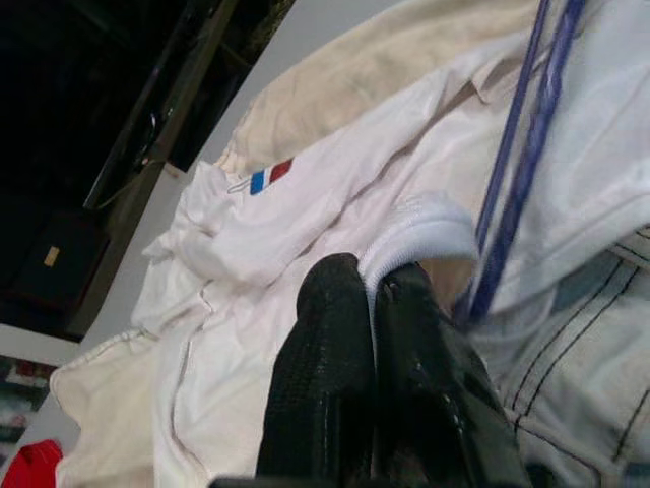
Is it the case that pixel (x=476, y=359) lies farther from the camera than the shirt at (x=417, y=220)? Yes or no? No
